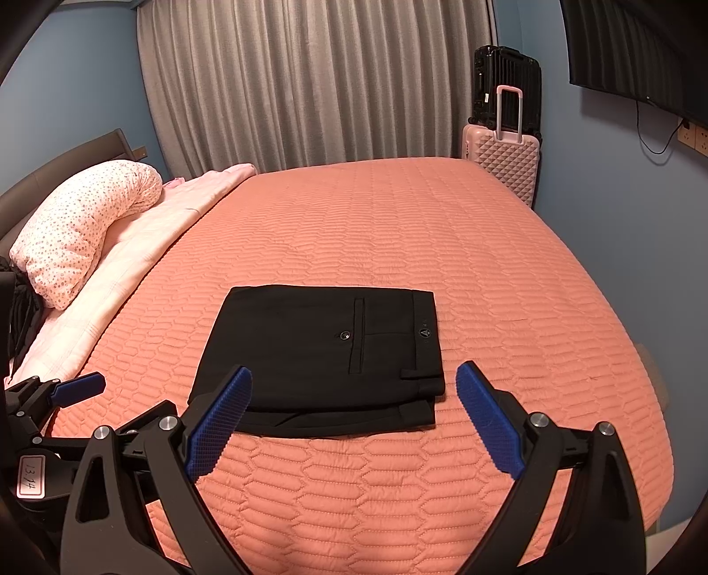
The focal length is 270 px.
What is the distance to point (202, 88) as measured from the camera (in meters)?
1.149

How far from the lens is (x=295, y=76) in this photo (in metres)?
1.105

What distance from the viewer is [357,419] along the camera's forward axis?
0.897 ft

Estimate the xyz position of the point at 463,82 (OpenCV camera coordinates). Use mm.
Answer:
(584, -1094, 1047)

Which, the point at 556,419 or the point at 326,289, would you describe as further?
the point at 326,289

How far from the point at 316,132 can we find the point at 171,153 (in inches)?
44.33

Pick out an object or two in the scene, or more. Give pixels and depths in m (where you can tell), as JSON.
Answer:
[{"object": "pillow", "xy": [84, 221]}, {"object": "suitcase", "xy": [502, 163], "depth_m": 1.052}, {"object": "curtain", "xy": [309, 79], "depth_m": 1.140}]

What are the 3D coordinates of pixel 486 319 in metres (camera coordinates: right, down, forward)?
(0.194, 0.043, 0.365)

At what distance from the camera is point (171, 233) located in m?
0.689

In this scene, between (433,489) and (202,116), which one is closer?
(433,489)

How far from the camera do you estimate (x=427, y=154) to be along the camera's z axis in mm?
1374

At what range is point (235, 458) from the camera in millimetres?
243

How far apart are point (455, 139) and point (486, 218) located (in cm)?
97.4

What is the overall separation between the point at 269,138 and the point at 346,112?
491mm

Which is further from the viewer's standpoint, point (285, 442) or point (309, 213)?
point (309, 213)

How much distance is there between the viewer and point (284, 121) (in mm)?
1330

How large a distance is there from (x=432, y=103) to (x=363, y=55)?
1.492 ft

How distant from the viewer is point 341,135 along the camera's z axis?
133.4 cm
